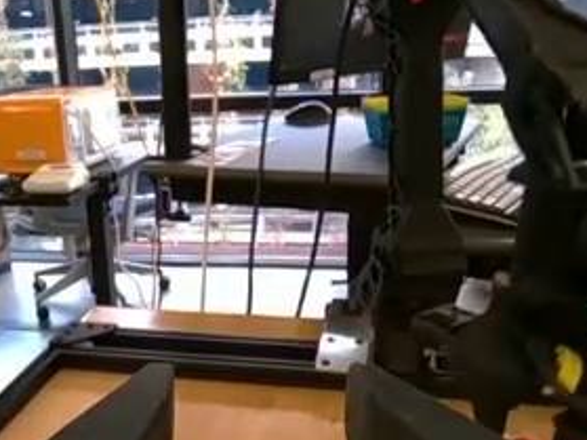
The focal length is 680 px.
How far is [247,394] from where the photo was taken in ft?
2.16

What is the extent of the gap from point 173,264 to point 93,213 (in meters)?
0.96

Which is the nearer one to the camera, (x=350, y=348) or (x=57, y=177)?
(x=350, y=348)

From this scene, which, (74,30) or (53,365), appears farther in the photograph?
(74,30)

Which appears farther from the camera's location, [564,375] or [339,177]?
[339,177]

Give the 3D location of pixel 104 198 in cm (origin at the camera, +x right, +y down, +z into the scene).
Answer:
(-64.4, -7.1, 225.6)

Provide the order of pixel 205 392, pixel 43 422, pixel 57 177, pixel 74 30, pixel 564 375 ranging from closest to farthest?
pixel 564 375
pixel 43 422
pixel 205 392
pixel 57 177
pixel 74 30

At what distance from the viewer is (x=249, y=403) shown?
2.114 feet

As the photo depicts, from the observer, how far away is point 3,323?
289.1cm

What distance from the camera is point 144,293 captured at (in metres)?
2.88

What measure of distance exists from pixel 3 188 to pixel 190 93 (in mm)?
1137

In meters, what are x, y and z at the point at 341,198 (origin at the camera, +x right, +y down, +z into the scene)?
(0.065, -0.028, 0.995)

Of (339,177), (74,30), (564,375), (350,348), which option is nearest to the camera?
(564,375)

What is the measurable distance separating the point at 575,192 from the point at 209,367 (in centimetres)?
41.2

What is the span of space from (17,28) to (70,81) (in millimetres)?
370

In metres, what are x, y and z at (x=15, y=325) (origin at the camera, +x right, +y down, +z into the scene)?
(-1.233, 0.464, 2.866)

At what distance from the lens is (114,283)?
2441 mm

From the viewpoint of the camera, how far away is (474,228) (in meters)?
0.98

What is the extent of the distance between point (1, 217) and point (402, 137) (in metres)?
3.19

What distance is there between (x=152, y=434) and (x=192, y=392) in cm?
60.4

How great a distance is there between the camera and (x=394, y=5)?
1.998 ft

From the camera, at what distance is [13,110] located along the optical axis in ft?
6.84

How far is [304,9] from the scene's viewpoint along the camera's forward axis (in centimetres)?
100.5
